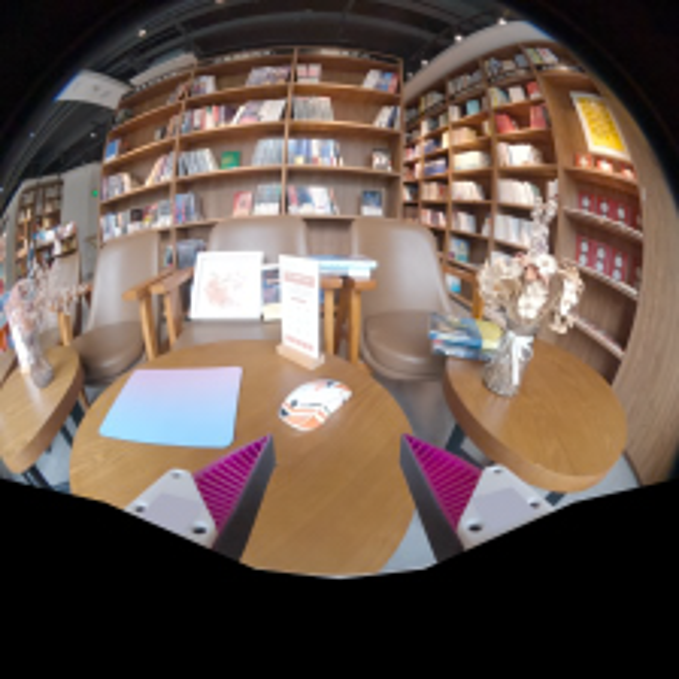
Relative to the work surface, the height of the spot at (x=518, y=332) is 13 centimeters.
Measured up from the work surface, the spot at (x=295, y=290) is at 14 centimeters.
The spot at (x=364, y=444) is 0 centimeters above the work surface.
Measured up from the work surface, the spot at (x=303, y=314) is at 10 centimeters.
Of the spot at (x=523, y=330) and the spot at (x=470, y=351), the spot at (x=470, y=351) is lower.
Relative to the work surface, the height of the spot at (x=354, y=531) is 0 centimeters.
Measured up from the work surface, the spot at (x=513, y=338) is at 12 centimeters.
